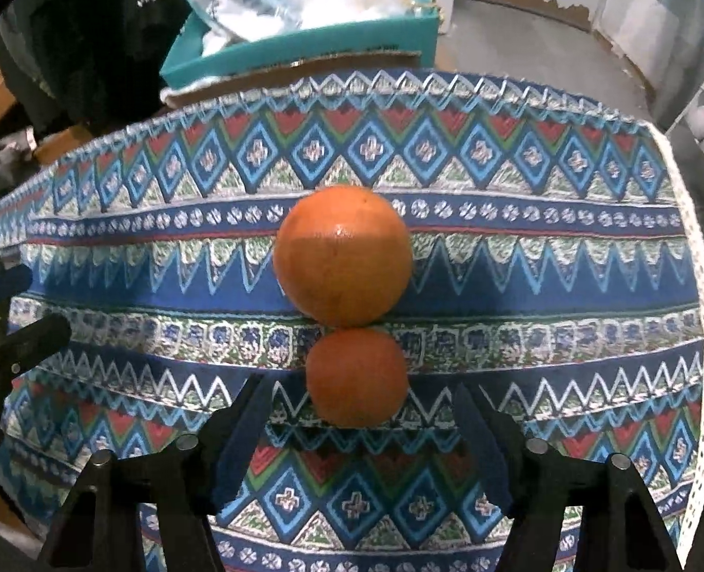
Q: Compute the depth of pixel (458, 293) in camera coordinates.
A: 164 millimetres
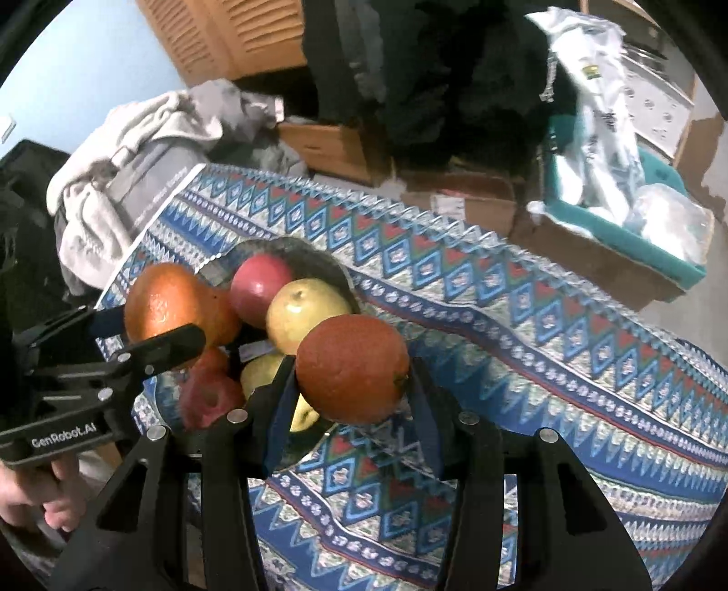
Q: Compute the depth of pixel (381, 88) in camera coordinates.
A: 388 millimetres
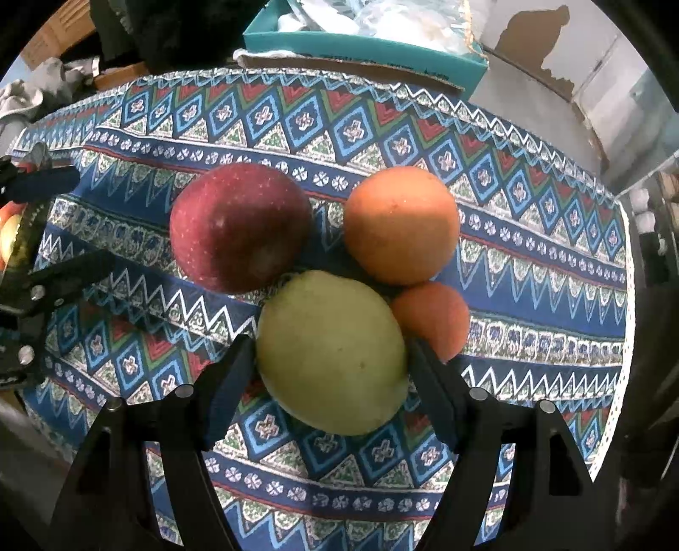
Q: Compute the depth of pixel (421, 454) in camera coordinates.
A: 132 millimetres
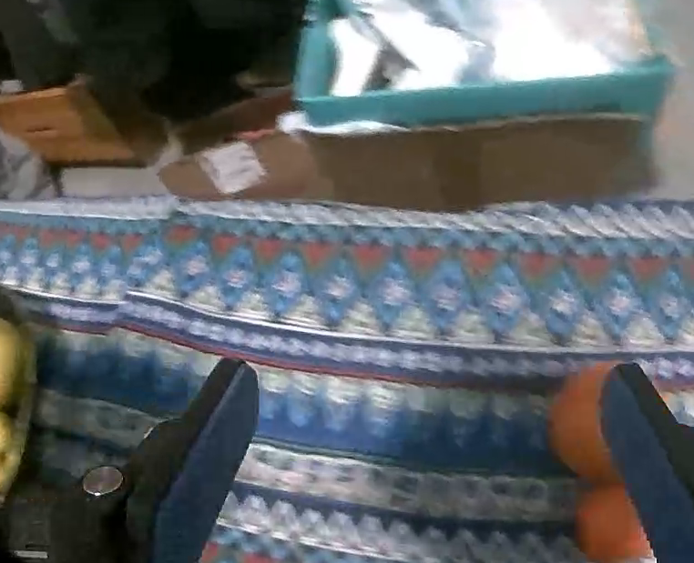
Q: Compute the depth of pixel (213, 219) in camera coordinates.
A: 400 millimetres
